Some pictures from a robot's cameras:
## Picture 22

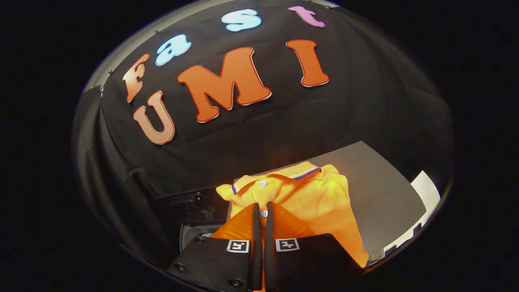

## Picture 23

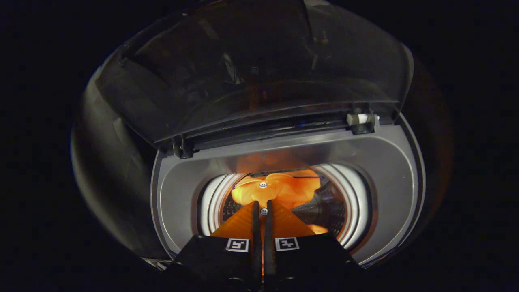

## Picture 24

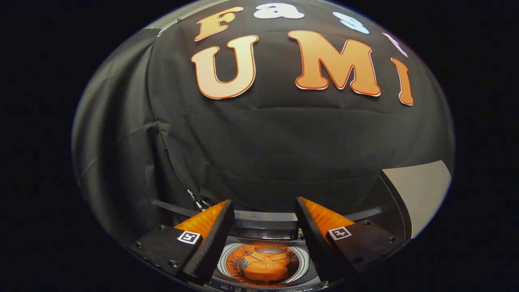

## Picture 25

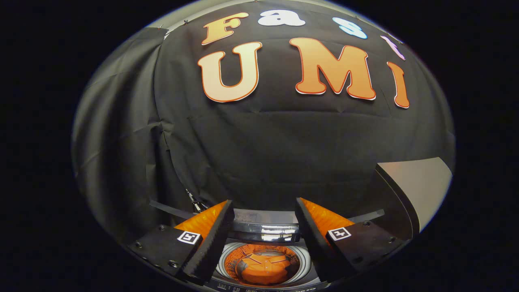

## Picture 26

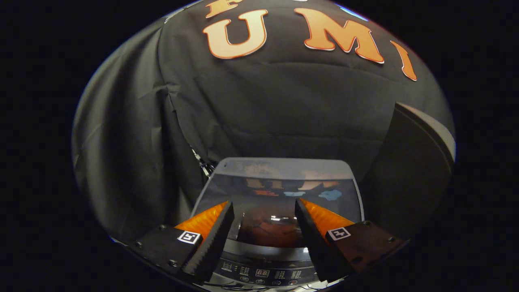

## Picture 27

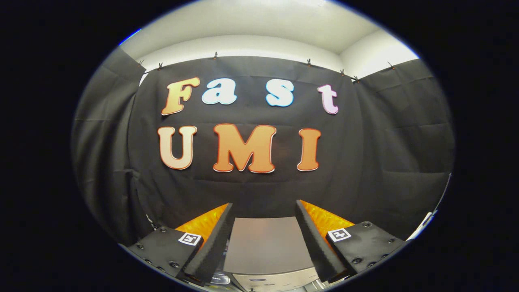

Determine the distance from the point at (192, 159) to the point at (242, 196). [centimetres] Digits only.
40.7

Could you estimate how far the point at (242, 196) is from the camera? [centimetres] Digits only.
75.6

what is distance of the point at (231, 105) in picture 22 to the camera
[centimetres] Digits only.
54.7

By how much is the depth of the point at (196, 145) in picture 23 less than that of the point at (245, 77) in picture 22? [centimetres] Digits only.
31.6

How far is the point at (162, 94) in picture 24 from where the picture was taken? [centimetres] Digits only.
45.0

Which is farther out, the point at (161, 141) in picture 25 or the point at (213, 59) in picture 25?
point at (161, 141) in picture 25

